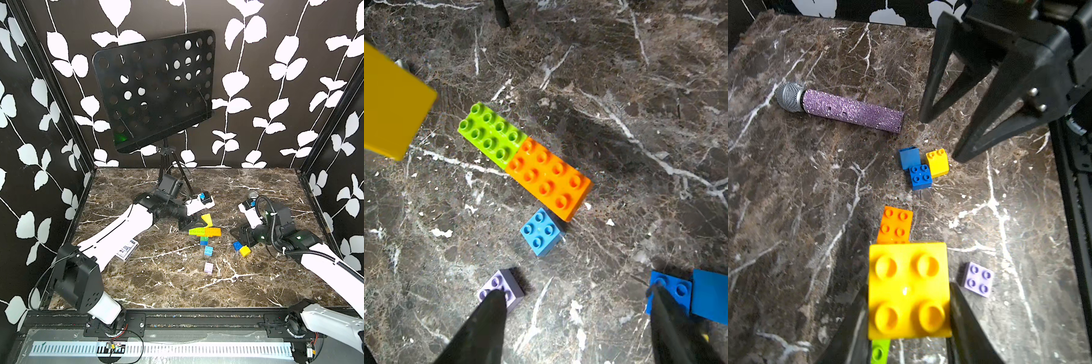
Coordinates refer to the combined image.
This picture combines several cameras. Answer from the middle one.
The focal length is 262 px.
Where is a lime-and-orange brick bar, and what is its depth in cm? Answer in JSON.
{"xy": [527, 159], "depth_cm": 20.0}
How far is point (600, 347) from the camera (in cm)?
23.2
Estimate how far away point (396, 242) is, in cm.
33.0
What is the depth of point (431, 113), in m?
0.387
